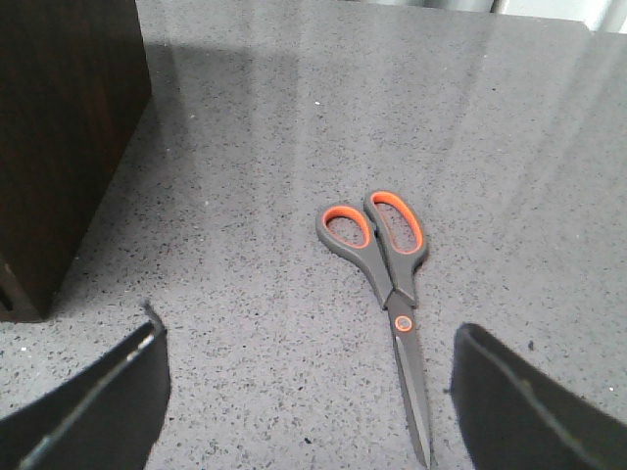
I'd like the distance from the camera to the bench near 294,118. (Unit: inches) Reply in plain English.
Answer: Seen from the camera, the bench near 294,118 lies at a depth of 17.8 inches.
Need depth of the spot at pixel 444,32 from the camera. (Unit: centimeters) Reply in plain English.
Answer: The spot at pixel 444,32 is at a depth of 59.9 centimeters.
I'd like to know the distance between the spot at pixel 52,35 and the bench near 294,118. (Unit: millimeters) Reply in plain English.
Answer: Measured in 3D, the distance from the spot at pixel 52,35 to the bench near 294,118 is 221 millimeters.
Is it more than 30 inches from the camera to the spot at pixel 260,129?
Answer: no
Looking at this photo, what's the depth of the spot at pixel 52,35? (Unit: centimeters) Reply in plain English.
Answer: From the viewpoint of this photo, the spot at pixel 52,35 is 27.0 centimeters away.
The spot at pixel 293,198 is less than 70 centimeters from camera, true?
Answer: yes
